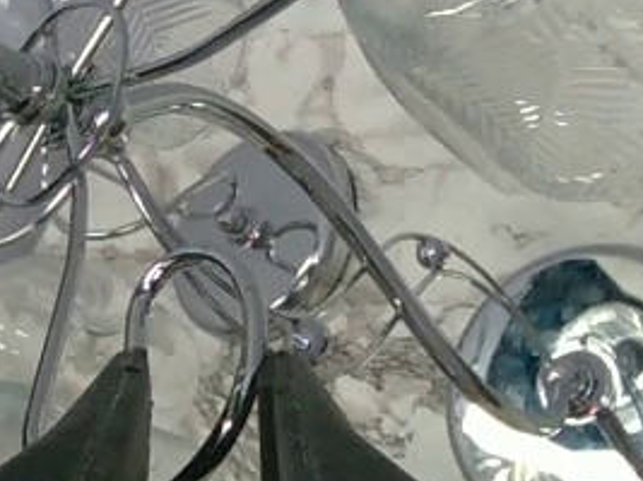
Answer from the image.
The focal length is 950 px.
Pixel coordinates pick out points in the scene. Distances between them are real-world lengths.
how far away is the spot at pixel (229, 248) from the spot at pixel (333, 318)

9.6 cm

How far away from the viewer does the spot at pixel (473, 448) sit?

48.3 cm

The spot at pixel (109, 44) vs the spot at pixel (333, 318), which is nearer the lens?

the spot at pixel (109, 44)

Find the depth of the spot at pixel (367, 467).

9.5 cm

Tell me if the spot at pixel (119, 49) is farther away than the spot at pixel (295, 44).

no

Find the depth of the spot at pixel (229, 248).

62.9 cm

